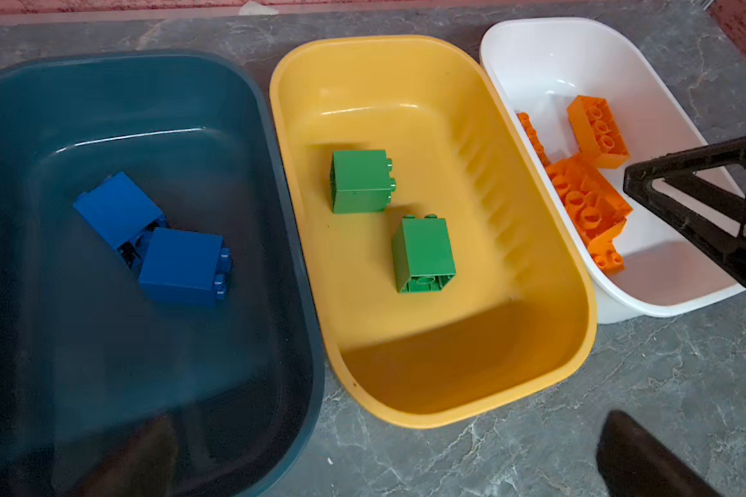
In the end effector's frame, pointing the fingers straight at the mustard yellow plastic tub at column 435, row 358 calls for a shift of 35 millimeters right and 130 millimeters down.
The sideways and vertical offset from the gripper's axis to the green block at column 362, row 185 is 13 millimeters left and 42 millimeters down.
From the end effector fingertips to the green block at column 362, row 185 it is 211 millimeters.
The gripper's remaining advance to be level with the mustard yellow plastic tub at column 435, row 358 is 145 millimeters.
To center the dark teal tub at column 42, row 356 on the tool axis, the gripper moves 185 millimeters left and 93 millimeters down.
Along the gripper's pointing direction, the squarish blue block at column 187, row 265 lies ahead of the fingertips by 142 millimeters.
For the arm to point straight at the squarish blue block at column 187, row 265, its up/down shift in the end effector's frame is 58 millimeters down.
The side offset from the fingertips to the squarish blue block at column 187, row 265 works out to 110 millimeters left.
